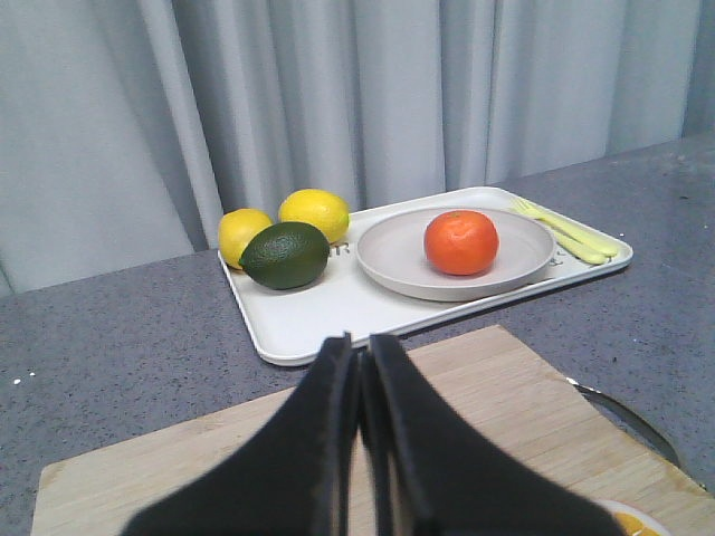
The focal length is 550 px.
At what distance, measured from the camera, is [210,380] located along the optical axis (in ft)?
1.393

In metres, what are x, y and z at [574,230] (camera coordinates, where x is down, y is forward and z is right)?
(-0.013, 0.589, 0.232)

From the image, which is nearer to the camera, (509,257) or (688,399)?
(688,399)

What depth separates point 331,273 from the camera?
567mm

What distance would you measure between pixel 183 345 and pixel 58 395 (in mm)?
98

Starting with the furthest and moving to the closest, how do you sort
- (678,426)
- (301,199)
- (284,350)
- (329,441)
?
(301,199), (284,350), (678,426), (329,441)

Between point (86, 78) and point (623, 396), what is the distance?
0.541m

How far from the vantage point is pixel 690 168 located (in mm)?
782

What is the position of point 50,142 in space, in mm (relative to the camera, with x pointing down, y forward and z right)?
(-100, 548, -305)

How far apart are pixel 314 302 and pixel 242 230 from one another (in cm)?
11.2

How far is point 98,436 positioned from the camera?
37.9 centimetres

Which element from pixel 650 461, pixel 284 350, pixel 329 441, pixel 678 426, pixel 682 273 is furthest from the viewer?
pixel 682 273

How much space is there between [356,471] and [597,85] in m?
0.727

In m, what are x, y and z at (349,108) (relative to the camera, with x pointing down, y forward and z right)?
(-0.168, 0.684, -0.012)

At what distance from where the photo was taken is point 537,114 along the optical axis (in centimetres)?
81.2

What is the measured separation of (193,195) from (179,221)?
35mm

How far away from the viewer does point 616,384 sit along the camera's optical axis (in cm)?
37.8

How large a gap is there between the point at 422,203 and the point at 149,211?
33.6 centimetres

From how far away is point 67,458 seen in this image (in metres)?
0.361

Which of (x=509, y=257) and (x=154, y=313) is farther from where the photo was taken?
(x=509, y=257)

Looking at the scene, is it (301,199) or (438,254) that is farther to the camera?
(301,199)

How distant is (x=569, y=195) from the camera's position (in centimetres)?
72.7

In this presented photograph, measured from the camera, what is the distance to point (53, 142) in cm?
54.9
